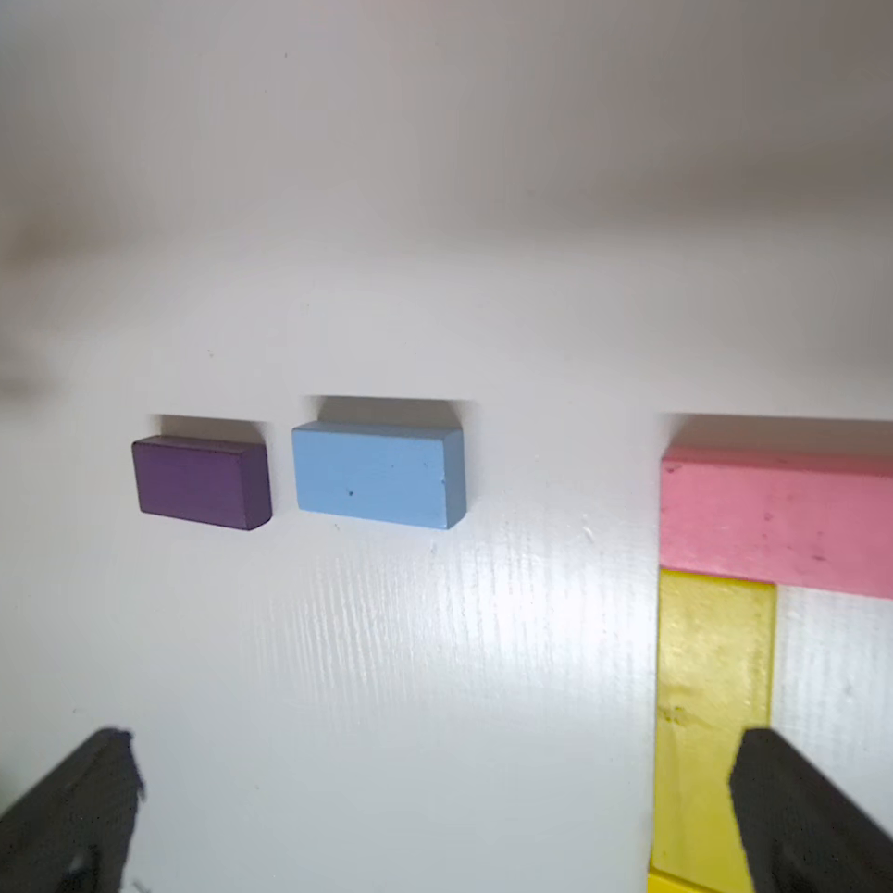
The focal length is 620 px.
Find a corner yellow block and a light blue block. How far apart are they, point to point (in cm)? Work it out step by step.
Corner yellow block: pixel (715, 615), depth ≈ 16.7 cm
Light blue block: pixel (382, 472), depth ≈ 20.4 cm
Offset across the image ≈ 9.7 cm
Depth offset = 20.4 − 16.7 = 3.7 cm
Straight-line distance = √(offset across the image² + depth offset²) = √(9.7² + 3.7²) = 10.4 cm
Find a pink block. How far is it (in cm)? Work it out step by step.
Pixel: (833, 523)
Opposite edges: (796, 584), (805, 454)
Apparent size = √((805 − 796)² + (584 − 454)²) = 130 px
True size ≈ 3.0 cm
Distance from the camera = focal length × true size ÷ apparent size = 620 × 3.0 ÷ 130 = 14.3 cm
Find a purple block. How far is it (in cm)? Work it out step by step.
Pixel: (204, 480)
Opposite edges: (198, 521), (205, 440)
Apparent size = √((205 − 198)² + (521 − 440)²) = 81 px
True size ≈ 3.1 cm
Distance from the camera = focal length × true size ÷ apparent size = 620 × 3.1 ÷ 81 = 23.7 cm
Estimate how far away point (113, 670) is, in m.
0.31
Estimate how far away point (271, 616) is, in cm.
25.4
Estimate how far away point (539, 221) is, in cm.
18.2
